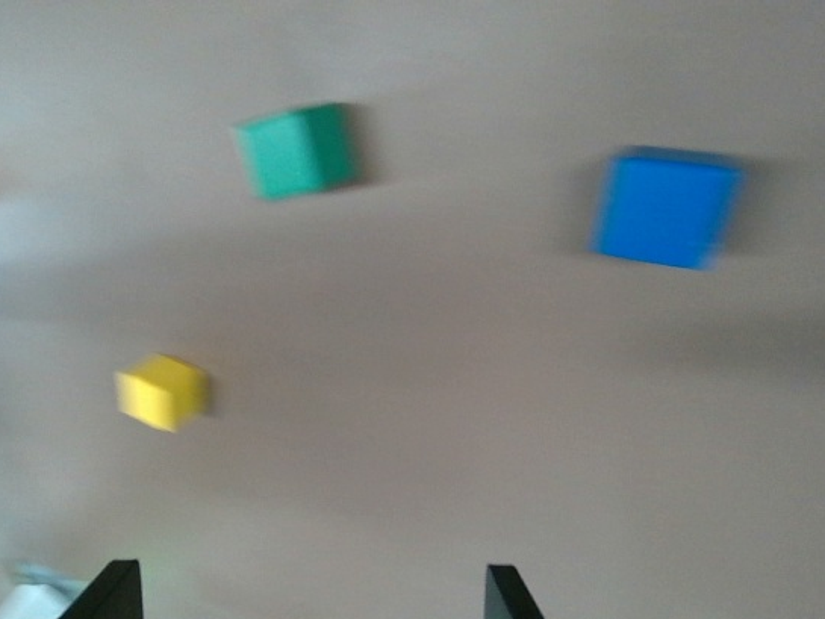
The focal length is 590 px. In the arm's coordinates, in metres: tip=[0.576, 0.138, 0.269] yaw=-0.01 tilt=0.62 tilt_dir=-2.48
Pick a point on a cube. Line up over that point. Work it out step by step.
Cube: pixel (668, 203)
Spot straight below the gripper: (543, 283)
Offset right in the picture ≈ 0.060 m
Offset up in the picture ≈ 0.066 m
Picture right, in the arm's axes = (cos(yaw), sin(yaw)) = (cos(-0.01), sin(-0.01)) = (1.000, -0.010)
Picture up, in the arm's axes = (-sin(yaw), cos(yaw)) = (0.010, 1.000)
Move = offset right · picture right + offset up · picture up = 0.060 · (1.000, -0.010) + 0.066 · (0.010, 1.000) = (0.061, 0.065) m
Target = tip + move = (0.576, 0.138) + (0.061, 0.065) = (0.637, 0.203) m
Distance to move = √(0.061² + 0.065²) = 0.089 m
Lined up before the move (within 0.02 m)? 0.089 ≥ 0.02, so no
